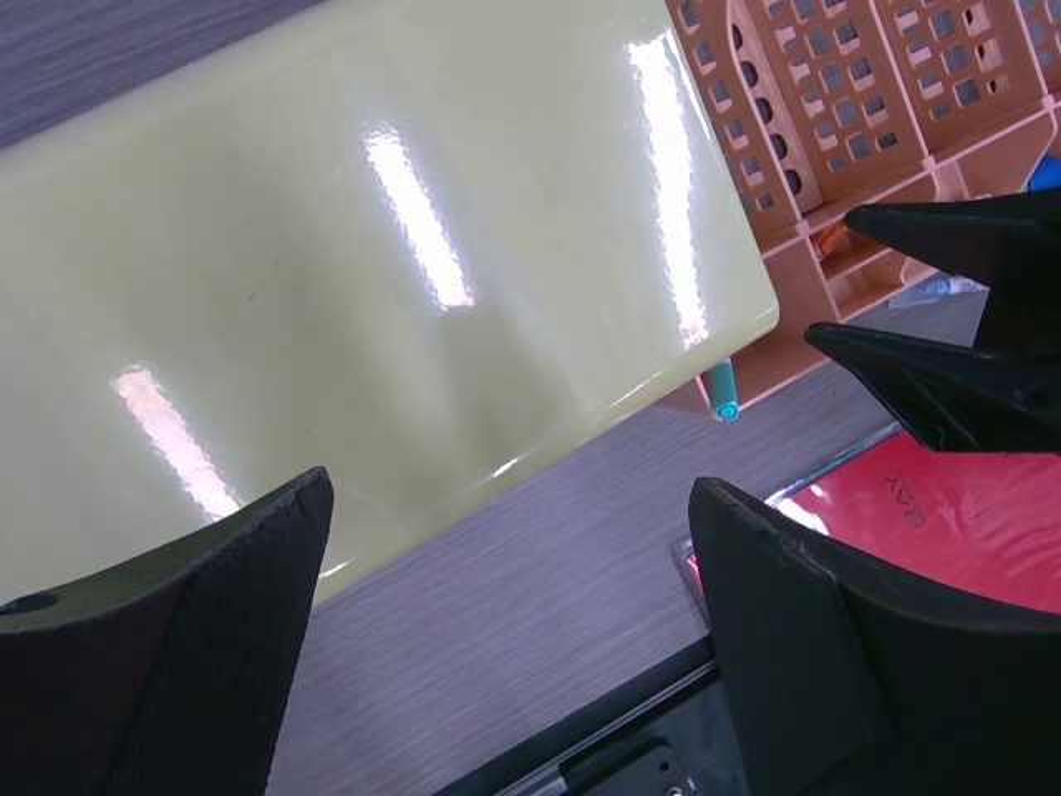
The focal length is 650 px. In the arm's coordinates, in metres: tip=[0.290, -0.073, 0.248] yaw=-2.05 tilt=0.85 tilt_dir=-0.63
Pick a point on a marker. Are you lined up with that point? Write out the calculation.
Marker: at (723, 398)
Spot straight below the gripper: (491, 455)
Error right in the picture ~ 0.125 m
Error up in the picture ~ 0.012 m
Picture right, in the arm's axes = (cos(yaw), sin(yaw)) = (cos(-2.05), sin(-2.05)) = (-0.461, -0.887)
Picture up, in the arm's axes = (-sin(yaw), cos(yaw)) = (0.887, -0.461)
Move = error right * picture right + error up * picture up = 0.125 * (-0.461, -0.887) + 0.012 * (0.887, -0.461) = (-0.047, -0.116) m
New position = tip + move = (0.290, -0.073) + (-0.047, -0.116) = (0.243, -0.189) m
Distance to move = sqrt((-0.047)**2 + (-0.116)**2) = 0.125 m
Lined up (within 0.02 m)? 0.125 >= 0.02, so no
